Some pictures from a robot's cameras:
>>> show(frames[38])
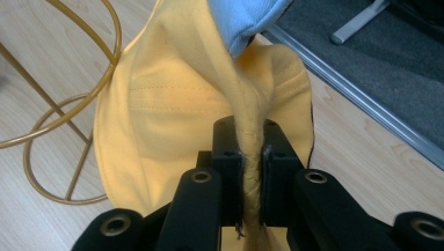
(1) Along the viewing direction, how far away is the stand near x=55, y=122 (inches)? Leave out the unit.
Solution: 6.2
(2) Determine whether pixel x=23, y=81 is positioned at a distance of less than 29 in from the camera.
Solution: Yes.
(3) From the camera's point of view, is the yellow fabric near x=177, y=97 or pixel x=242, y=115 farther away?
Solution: yellow fabric near x=177, y=97
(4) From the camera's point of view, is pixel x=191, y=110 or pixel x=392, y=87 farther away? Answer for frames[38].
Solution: pixel x=392, y=87
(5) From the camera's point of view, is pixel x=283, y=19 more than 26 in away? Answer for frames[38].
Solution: Yes.
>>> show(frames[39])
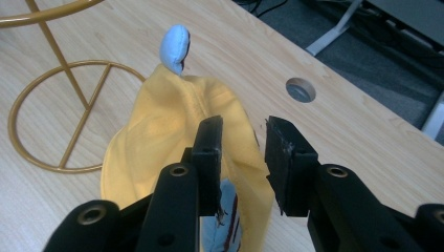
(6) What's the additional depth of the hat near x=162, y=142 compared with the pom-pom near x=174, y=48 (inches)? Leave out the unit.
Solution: 1.3
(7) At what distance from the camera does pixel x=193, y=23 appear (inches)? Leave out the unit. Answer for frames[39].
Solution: 15.5
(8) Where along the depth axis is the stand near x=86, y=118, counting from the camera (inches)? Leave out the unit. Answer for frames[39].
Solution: 10.7
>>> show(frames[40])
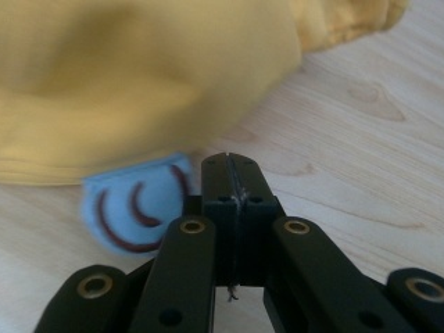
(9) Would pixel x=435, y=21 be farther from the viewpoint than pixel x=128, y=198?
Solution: Yes.
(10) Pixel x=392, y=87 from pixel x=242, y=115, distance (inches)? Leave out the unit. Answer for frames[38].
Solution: 54.6
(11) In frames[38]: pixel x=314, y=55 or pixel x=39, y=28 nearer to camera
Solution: pixel x=39, y=28
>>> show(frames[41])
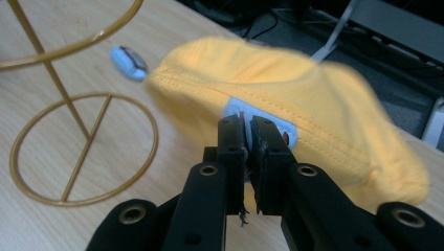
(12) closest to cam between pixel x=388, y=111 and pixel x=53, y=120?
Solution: pixel x=53, y=120
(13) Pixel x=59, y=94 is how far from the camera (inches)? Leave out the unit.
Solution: 12.5
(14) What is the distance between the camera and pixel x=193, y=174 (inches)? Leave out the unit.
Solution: 2.8
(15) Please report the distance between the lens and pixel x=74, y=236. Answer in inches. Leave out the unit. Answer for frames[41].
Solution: 8.6
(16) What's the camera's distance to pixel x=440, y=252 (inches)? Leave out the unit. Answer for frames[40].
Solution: 6.4
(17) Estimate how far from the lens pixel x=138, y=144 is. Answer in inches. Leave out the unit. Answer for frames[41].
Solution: 11.3
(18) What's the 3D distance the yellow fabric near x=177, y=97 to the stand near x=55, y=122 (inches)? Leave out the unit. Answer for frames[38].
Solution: 3.3
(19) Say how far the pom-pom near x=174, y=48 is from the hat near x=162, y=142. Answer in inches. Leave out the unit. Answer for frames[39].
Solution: 2.9
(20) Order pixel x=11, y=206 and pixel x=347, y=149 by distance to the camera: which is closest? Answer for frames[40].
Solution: pixel x=11, y=206
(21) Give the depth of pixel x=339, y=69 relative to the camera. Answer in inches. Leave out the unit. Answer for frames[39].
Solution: 52.1
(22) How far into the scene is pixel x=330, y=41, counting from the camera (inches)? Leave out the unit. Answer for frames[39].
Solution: 54.8
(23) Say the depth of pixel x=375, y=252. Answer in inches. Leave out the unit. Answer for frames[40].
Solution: 6.0
